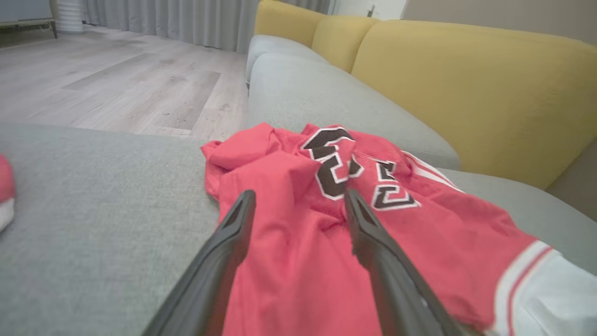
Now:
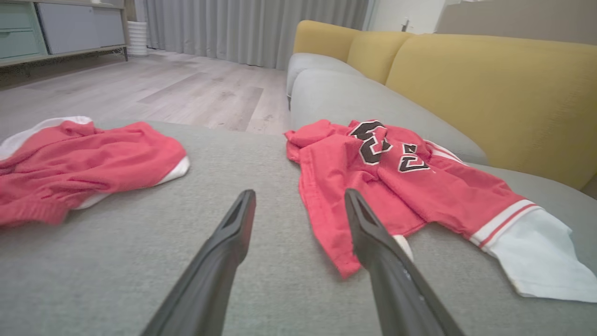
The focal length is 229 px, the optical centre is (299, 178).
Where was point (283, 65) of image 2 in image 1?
[244, 47]
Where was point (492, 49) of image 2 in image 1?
[463, 38]
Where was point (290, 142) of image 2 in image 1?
[209, 161]
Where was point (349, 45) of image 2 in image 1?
[313, 29]
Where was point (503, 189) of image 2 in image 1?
[507, 225]
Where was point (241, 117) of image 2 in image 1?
[192, 107]
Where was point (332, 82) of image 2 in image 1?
[293, 69]
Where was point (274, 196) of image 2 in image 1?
[156, 282]
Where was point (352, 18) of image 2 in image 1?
[317, 1]
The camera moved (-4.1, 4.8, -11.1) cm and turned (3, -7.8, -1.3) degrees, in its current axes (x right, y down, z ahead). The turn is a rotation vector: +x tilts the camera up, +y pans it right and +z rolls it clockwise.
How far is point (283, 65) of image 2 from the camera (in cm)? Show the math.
In image 1: (244, 47)
Lens distortion: small
Without the rotation = (244, 47) rotated by (-3, 7.8, 1.3) degrees = (280, 64)
Disparity in x = 280 - 283 = -3 px, too small to triangulate
Depth ~ 340.2 cm
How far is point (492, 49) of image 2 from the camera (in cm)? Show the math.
In image 1: (463, 38)
Lens distortion: too large to triangulate
Depth ~ 78.3 cm
